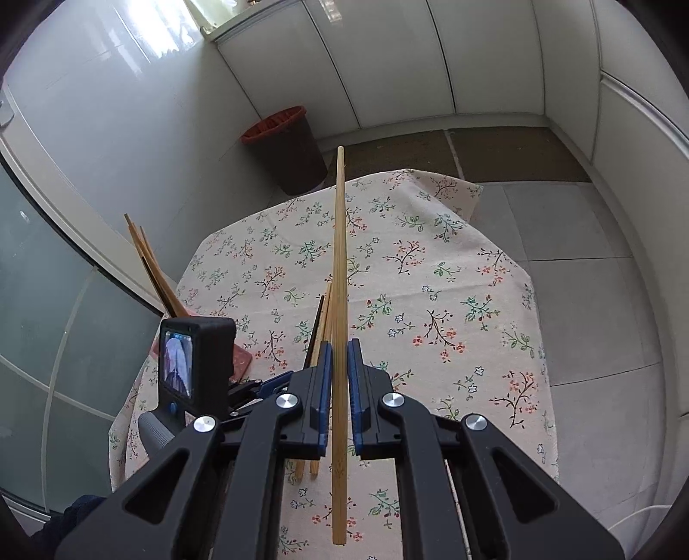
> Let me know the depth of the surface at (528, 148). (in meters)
0.696 m.
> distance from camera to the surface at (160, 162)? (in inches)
22.5 in.
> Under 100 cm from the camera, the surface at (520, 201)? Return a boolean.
True
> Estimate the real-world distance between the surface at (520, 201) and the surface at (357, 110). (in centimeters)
70.5 cm.
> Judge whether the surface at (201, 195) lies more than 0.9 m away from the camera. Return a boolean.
False
